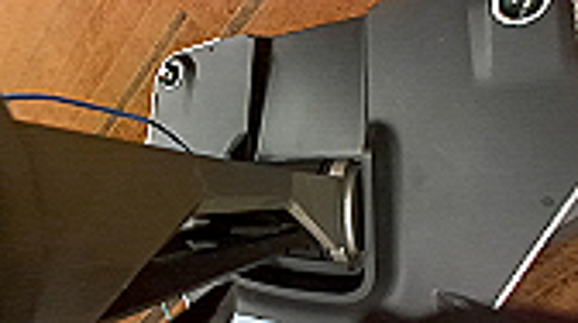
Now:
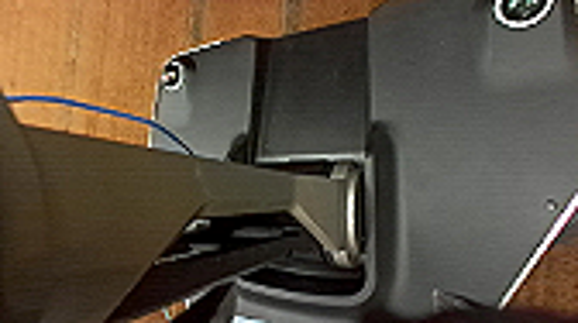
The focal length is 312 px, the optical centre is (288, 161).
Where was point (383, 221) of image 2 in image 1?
[381, 218]
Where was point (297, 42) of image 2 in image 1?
[295, 40]
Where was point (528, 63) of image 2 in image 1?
[525, 60]
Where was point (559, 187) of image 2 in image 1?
[557, 183]
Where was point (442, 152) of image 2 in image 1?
[440, 150]
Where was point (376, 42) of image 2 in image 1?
[374, 40]
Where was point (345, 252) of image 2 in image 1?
[343, 249]
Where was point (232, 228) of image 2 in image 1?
[230, 225]
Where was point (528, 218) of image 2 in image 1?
[525, 214]
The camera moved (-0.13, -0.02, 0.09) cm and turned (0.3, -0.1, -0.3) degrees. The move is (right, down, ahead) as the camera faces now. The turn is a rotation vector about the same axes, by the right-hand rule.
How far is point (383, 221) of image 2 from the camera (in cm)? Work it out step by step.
Match in image 1: (381, 218)
Lens distortion: small
With the camera's turn undone = (381, 218) rotated by (-0.3, 0.1, 0.3) degrees = (381, 220)
Parallax in x = 381 - 383 = -2 px, too small to triangulate
Depth by eye ≈ 36.3 cm
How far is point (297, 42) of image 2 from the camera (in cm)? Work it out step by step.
Match in image 1: (295, 40)
Lens distortion: small
With the camera's turn undone = (295, 40) rotated by (-0.3, 0.1, 0.3) degrees = (296, 42)
Parallax in x = 296 - 297 = -1 px, too small to triangulate
Depth by eye ≈ 54.0 cm
